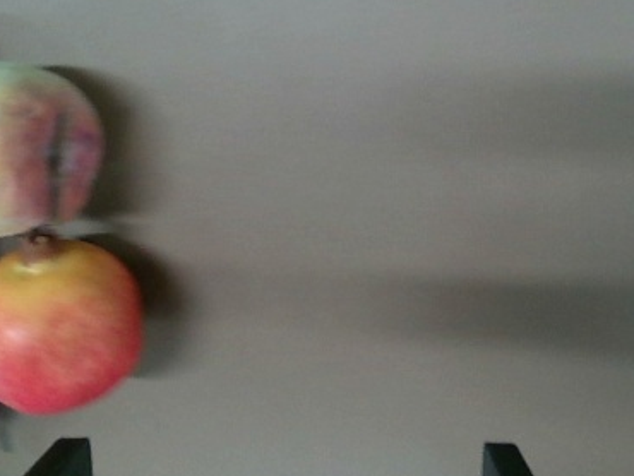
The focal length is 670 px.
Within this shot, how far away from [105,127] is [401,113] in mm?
138

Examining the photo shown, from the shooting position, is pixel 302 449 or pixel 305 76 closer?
pixel 305 76

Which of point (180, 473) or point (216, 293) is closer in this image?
point (216, 293)

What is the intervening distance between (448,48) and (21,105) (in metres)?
0.165

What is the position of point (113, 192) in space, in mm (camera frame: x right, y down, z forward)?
(-97, -22, 318)

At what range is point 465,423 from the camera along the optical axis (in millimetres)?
312

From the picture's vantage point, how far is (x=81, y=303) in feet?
0.896

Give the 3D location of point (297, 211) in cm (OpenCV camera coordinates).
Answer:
(-0.9, -1.2, 29.8)

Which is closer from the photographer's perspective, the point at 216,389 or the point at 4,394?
the point at 4,394

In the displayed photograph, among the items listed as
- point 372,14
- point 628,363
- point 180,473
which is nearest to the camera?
point 372,14

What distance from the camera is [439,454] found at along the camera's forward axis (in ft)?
1.052

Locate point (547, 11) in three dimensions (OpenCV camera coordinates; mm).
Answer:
(87, -86, 246)

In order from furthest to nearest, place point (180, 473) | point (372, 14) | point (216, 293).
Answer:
point (180, 473), point (216, 293), point (372, 14)

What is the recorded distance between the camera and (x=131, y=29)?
0.290m

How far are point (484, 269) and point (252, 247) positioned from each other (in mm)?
105

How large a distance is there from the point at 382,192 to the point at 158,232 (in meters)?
0.111

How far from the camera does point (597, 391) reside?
11.43 inches

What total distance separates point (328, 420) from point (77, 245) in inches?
5.71

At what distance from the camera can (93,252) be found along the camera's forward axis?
0.963 feet

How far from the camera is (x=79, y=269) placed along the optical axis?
0.281 meters

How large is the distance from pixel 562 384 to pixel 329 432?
0.114 meters

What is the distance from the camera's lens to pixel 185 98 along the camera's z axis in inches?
11.57

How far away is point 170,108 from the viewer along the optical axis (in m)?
0.297
